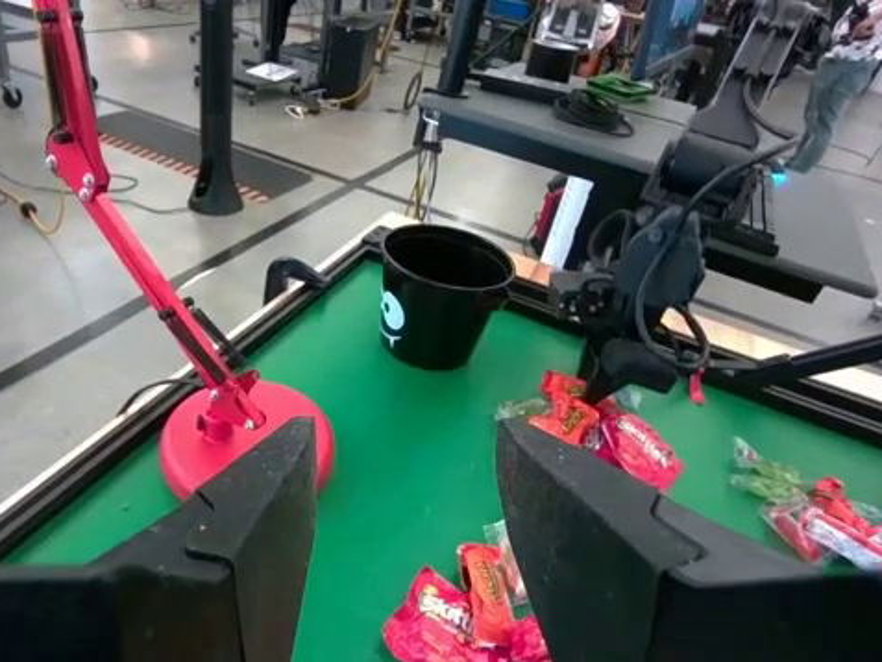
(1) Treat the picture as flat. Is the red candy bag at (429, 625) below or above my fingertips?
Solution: In the picture, the red candy bag at (429, 625) is below the fingertips.
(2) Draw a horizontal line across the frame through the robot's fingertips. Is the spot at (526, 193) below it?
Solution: No.
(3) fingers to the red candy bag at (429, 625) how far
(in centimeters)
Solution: About 35.3 cm from the red candy bag at (429, 625).
